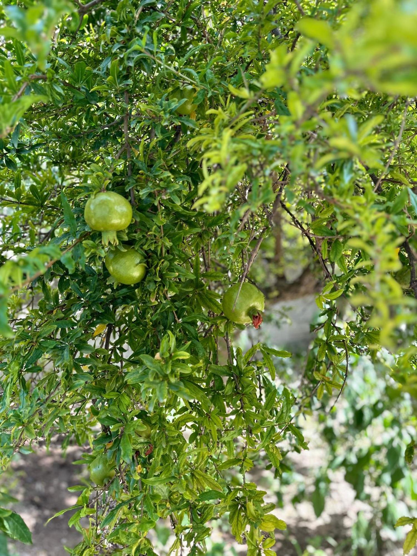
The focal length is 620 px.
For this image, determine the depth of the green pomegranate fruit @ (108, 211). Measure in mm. 891
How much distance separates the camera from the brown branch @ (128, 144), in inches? 39.4
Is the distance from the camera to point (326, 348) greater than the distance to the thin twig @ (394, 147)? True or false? True
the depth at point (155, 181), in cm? 96.3
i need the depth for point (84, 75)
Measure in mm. 1023
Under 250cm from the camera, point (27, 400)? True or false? True
